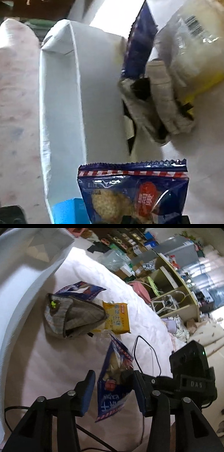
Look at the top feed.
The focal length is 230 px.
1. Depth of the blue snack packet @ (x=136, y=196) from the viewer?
10.6 cm
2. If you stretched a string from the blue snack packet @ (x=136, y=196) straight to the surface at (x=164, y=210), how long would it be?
1.6 cm
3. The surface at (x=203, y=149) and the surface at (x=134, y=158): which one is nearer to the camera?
the surface at (x=203, y=149)
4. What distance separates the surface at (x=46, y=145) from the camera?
34.8 cm
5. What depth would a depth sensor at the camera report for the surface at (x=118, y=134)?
26.9 cm
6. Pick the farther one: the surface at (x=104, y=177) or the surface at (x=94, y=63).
the surface at (x=94, y=63)
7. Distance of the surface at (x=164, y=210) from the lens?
9.8 cm
